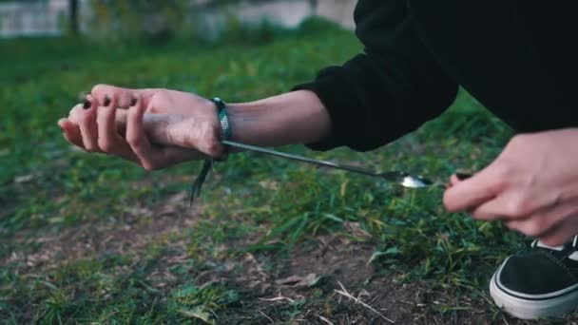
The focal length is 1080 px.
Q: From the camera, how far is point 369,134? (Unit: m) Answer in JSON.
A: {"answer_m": 1.34}
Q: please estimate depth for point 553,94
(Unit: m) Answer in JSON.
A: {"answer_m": 1.20}
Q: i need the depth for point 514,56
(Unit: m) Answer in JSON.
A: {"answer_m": 1.20}
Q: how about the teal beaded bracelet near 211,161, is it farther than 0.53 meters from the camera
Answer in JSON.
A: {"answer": true}
